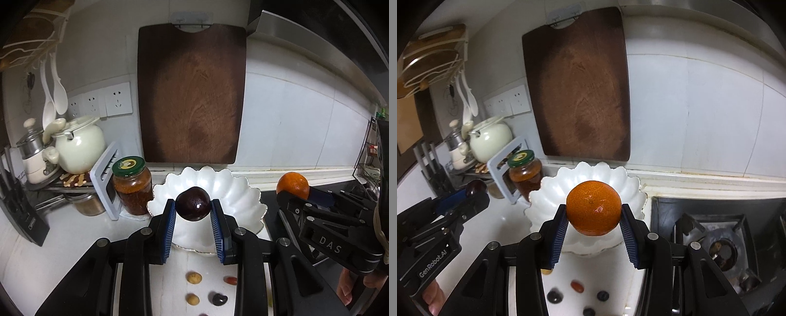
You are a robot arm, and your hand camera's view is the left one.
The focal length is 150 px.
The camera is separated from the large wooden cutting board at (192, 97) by 33.8 cm.
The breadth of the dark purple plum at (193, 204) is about 2.9 cm.
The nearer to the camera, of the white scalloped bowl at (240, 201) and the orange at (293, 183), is the orange.
